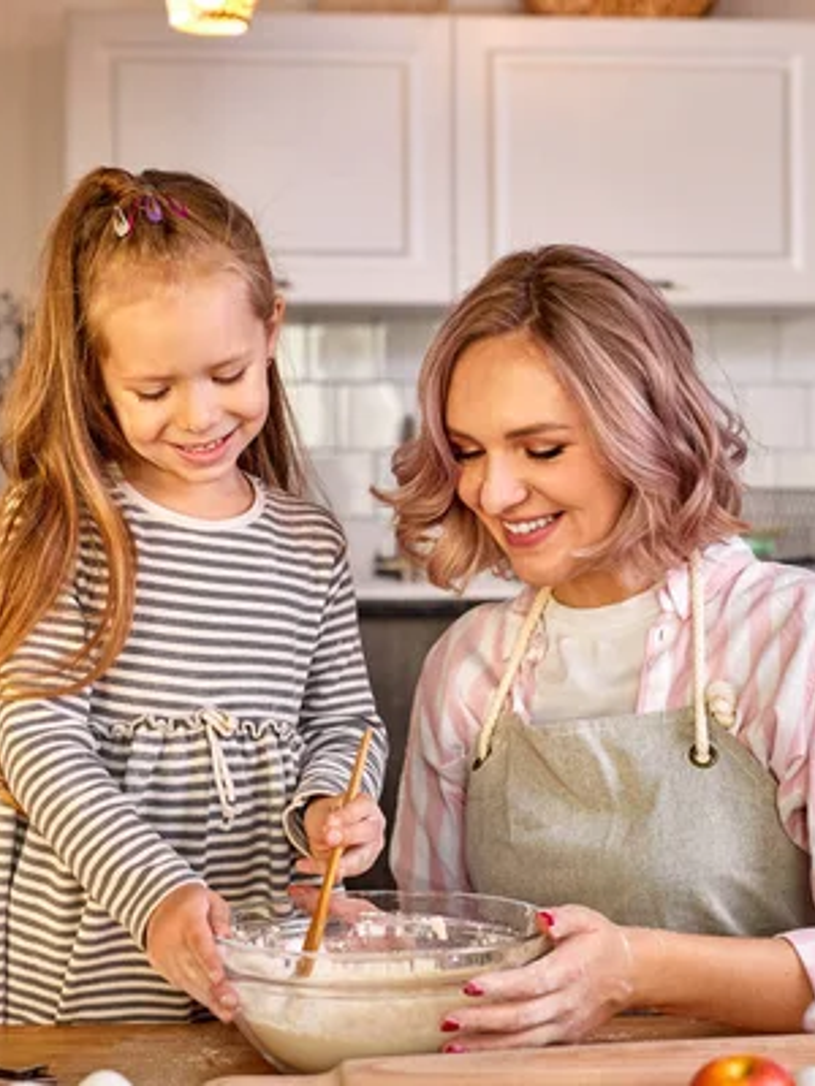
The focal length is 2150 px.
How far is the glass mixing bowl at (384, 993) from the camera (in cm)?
129.0
